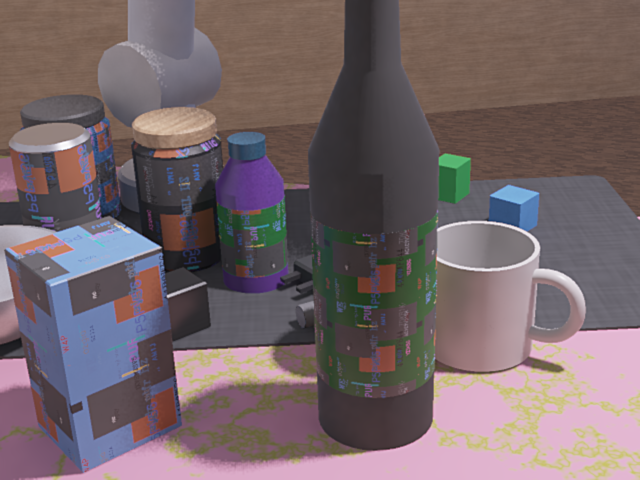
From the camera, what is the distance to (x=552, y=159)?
3.368 m

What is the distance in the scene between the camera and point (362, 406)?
581mm

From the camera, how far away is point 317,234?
0.552 meters

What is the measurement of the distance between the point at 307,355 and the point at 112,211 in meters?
0.307

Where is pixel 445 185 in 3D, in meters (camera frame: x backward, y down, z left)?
(-0.932, -0.054, -0.123)

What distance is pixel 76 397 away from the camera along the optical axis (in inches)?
22.12

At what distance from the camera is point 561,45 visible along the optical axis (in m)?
3.865

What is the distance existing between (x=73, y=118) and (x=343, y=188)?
1.355 feet

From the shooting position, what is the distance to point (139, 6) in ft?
2.813

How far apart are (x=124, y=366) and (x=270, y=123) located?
10.722 feet

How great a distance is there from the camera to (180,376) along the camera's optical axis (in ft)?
2.222

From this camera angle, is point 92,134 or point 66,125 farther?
point 92,134

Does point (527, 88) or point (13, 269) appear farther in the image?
point (527, 88)

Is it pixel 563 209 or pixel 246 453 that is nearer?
pixel 246 453

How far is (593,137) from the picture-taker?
356.2 cm

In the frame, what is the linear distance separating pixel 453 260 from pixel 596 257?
0.577ft

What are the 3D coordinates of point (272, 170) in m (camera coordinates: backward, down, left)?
(-0.757, -0.056, 0.038)

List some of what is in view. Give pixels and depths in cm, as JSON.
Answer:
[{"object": "bottle", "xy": [251, 217], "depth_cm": 75.1}, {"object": "cube", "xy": [514, 207], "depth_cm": 85.3}]
